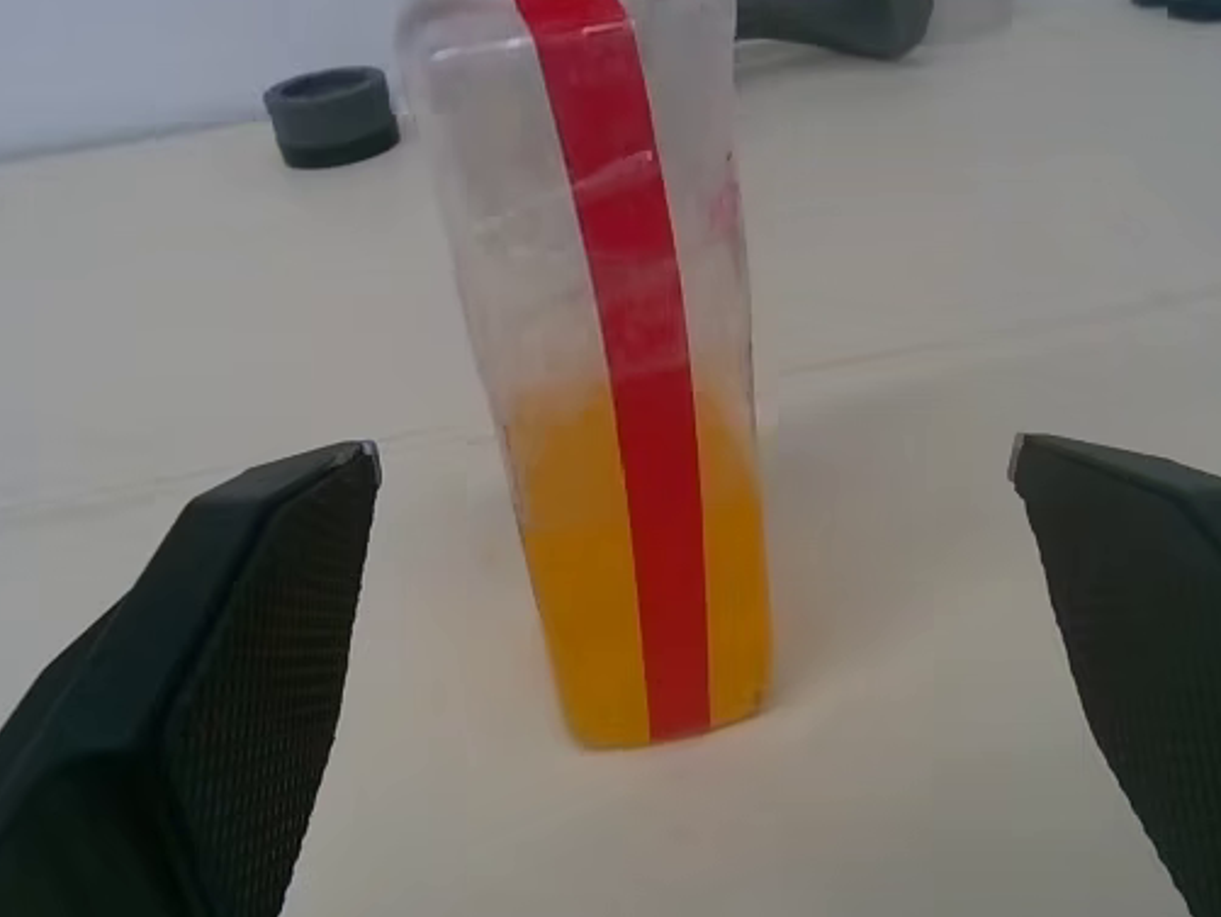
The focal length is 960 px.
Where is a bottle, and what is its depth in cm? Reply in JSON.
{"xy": [565, 35], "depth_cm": 11.9}
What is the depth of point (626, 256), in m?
0.133
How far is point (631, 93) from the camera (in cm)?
12.4
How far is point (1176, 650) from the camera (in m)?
0.074
